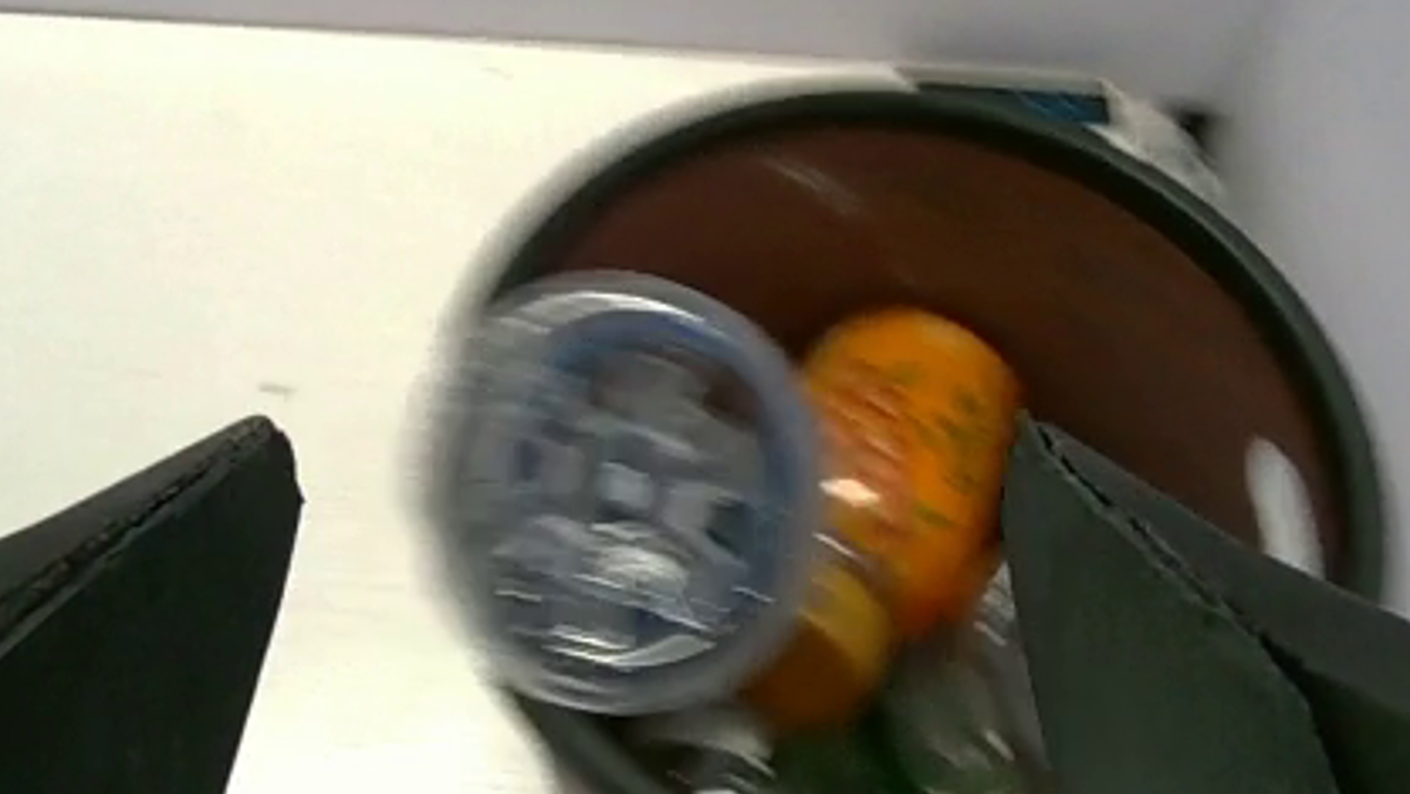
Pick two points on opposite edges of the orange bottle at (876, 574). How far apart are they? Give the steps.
True span: about 11.2 cm
Endpoints: (851, 717), (924, 311)
Apparent span = sqrt((924 - 851)^2 + (717 - 311)^2) = 413 px
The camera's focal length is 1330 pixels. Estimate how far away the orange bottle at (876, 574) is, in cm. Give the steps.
Depth = focal length * true span / apparent span = 1330 * 11.2 / 413 = 36.1 cm
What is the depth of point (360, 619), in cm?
49.6
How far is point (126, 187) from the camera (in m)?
0.61
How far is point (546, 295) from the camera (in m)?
0.29
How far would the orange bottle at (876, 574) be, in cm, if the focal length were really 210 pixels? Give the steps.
Depth = focal length * true span / apparent span = 210 * 11.2 / 413 = 5.7 cm
